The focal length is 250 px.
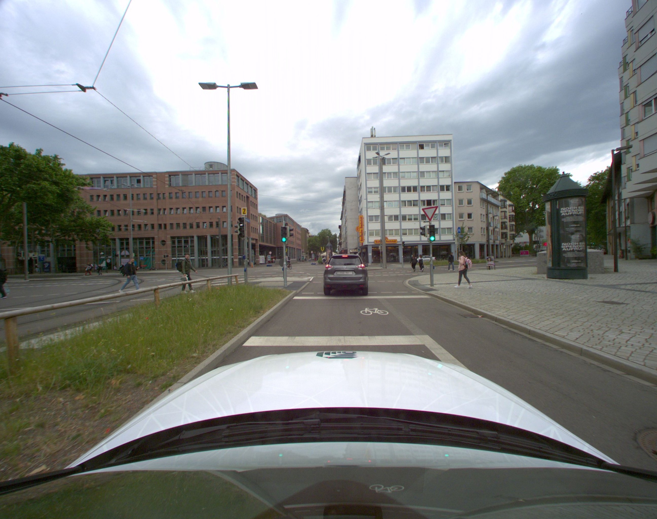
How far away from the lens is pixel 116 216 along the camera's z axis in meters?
51.1

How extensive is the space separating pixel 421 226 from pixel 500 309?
4498 cm

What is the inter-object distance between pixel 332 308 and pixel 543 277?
12944mm

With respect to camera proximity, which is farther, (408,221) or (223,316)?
(408,221)

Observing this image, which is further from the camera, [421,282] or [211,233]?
[211,233]

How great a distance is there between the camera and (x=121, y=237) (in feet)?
168

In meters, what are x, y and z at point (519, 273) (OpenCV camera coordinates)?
(12.68, 1.02, 16.74)

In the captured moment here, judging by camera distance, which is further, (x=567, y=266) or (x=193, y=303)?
(x=567, y=266)

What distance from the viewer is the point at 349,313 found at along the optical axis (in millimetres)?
6743

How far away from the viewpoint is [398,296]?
9.70 meters

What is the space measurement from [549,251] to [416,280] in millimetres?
6952

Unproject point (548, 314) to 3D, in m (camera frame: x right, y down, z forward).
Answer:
(5.07, 1.30, 5.78)

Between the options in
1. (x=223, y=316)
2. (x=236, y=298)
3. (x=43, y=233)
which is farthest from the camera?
(x=43, y=233)

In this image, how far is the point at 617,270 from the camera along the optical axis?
1503 cm

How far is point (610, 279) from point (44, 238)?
71178mm

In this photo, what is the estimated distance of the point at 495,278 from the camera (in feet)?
46.8

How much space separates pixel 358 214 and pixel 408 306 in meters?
57.1

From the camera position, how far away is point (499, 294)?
8.94m

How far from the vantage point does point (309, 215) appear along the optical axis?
95.9ft

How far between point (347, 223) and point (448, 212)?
2410cm

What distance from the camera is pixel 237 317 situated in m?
5.64

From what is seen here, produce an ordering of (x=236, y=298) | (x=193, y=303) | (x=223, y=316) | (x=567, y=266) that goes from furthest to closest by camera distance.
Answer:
1. (x=567, y=266)
2. (x=236, y=298)
3. (x=193, y=303)
4. (x=223, y=316)

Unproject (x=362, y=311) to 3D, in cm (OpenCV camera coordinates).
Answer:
(81, 149, 691)
